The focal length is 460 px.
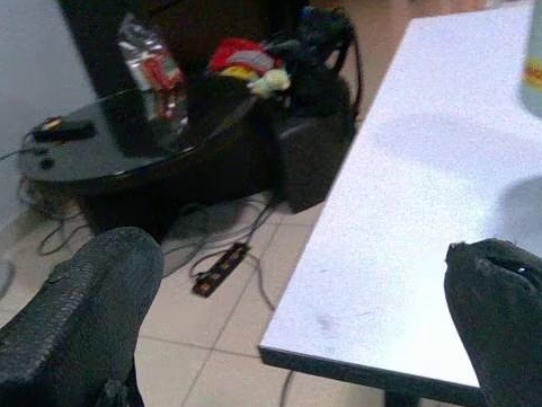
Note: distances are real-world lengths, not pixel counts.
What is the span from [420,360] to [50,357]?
19.7 cm

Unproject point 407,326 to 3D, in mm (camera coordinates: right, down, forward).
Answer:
(71, 64, 236)

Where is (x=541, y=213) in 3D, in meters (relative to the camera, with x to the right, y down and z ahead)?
(0.175, 0.007, 0.295)

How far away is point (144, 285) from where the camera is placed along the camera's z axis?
0.09m

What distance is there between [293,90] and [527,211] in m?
0.99

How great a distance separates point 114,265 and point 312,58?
3.927 feet

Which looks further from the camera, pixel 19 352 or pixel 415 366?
pixel 415 366

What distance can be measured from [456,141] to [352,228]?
143 mm

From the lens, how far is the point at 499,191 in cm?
32.2

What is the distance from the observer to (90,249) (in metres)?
0.08

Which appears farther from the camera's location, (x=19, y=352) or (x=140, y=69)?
(x=140, y=69)

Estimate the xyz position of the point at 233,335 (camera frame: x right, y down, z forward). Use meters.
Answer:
(-0.087, 0.310, 1.052)

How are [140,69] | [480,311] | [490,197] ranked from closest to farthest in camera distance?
[480,311], [490,197], [140,69]

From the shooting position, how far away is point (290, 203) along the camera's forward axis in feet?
4.49

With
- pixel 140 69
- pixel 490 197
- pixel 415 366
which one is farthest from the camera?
pixel 140 69

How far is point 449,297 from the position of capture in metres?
0.10

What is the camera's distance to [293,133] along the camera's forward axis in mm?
1235

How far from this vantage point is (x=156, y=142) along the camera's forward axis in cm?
111.7

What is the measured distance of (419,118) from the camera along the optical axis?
1.416 feet

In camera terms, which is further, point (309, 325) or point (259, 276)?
point (259, 276)

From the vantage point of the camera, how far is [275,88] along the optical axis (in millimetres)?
1205

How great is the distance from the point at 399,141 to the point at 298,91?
34.14 inches

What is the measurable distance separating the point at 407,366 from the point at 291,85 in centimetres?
108.9
